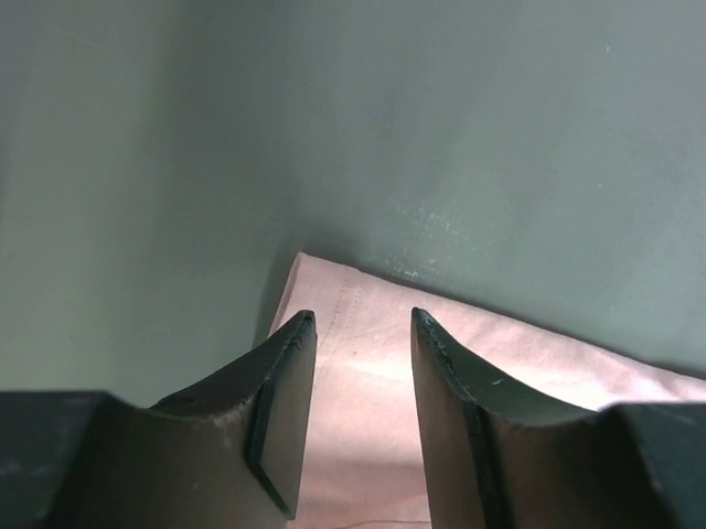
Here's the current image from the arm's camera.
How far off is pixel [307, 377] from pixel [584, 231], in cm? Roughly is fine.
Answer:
15 cm
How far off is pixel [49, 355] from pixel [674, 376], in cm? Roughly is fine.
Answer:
30 cm
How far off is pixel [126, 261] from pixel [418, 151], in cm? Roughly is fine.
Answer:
12 cm
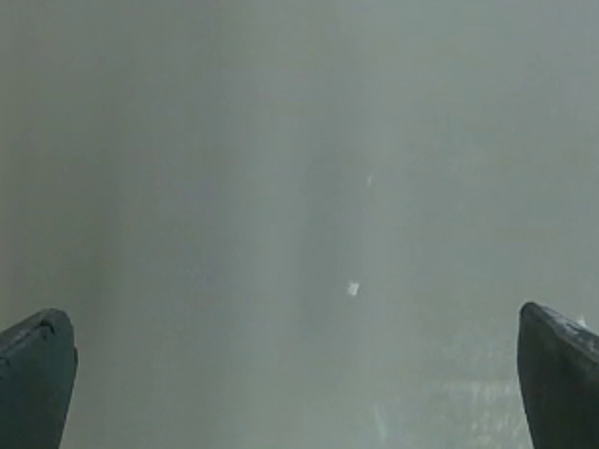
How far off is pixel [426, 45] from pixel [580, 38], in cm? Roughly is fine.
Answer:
8 cm
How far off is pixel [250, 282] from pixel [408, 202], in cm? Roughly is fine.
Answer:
8 cm
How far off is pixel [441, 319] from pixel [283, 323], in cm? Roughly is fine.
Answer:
7 cm
